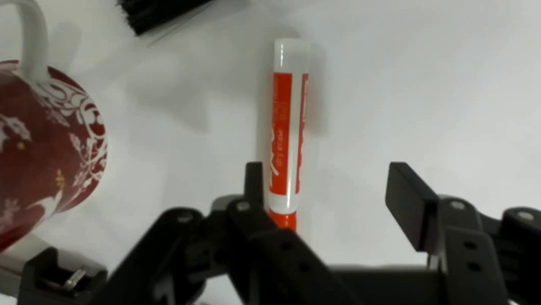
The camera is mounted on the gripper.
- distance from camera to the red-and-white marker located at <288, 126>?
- Somewhere near 19.2 cm.
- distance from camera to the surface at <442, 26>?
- Somewhere near 19.4 cm.
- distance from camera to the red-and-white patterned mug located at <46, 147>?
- Somewhere near 15.8 cm.
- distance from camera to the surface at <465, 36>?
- Somewhere near 19.5 cm.
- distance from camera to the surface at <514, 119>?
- Somewhere near 20.6 cm.
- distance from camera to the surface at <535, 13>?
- Somewhere near 19.2 cm.
